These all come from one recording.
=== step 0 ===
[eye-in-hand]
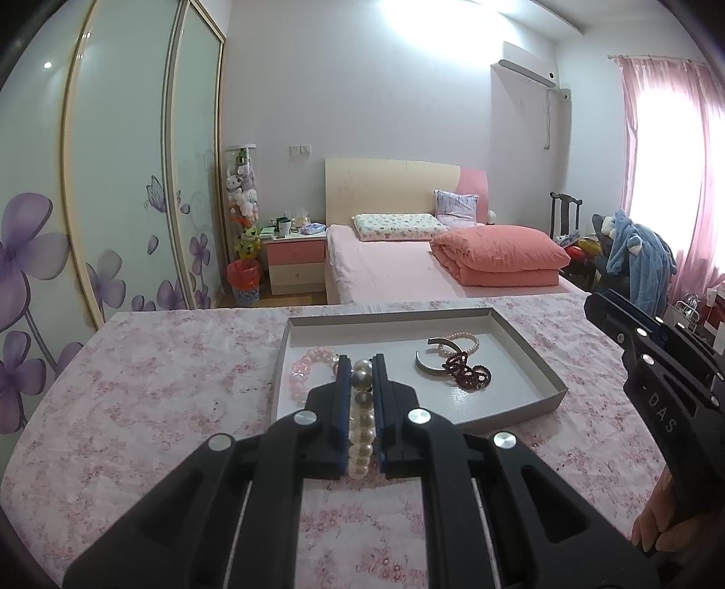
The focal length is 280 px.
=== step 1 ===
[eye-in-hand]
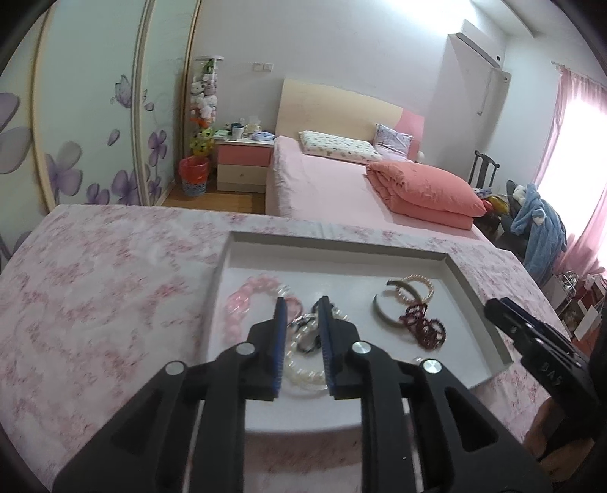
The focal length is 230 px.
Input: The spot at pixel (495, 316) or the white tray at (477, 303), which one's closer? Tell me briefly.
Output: The spot at pixel (495, 316) is closer.
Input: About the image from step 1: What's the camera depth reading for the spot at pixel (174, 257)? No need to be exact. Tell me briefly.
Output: It's about 26 centimetres away.
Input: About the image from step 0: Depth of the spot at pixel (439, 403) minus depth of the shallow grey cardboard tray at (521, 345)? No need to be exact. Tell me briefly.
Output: I'd say -6 centimetres.
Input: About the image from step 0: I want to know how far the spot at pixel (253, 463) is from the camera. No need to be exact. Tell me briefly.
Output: It's about 6 centimetres away.
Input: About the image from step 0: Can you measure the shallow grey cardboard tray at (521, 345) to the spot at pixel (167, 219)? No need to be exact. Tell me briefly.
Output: Around 163 centimetres, point to point.
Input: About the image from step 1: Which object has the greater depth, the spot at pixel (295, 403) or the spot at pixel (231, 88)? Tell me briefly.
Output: The spot at pixel (231, 88), it's more distant.
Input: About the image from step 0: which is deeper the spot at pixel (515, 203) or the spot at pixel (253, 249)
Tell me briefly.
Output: That's the spot at pixel (515, 203).
